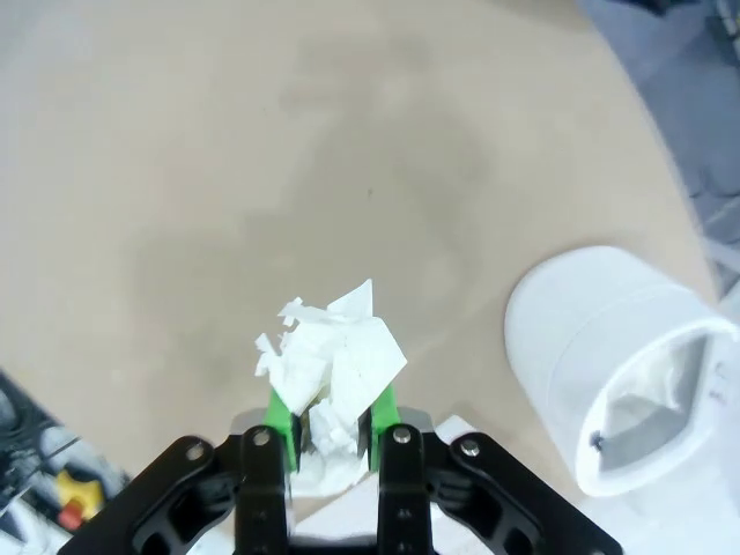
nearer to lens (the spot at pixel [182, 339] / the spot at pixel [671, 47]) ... The spot at pixel [182, 339].
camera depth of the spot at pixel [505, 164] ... 11 inches.
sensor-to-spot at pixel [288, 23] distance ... 9 inches.
